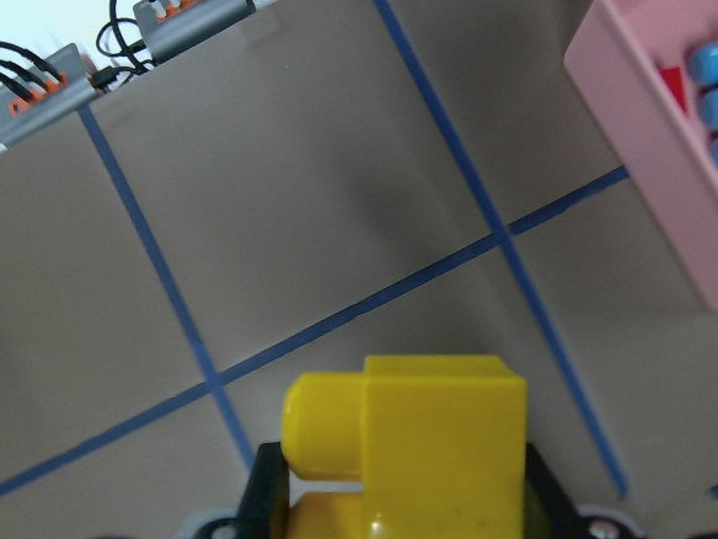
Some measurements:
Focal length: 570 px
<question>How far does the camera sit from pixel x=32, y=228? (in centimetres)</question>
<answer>Depth: 43.7 centimetres.</answer>
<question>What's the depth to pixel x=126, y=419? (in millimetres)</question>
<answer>It's roughly 437 millimetres from the lens.</answer>
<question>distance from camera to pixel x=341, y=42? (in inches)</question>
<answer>Maybe 17.0 inches.</answer>
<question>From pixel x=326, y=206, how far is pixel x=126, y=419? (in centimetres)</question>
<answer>I get 22.3 centimetres.</answer>
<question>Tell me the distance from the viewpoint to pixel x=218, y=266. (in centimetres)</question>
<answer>43.5 centimetres, roughly.</answer>
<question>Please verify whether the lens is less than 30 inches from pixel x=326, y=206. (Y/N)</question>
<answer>Y</answer>
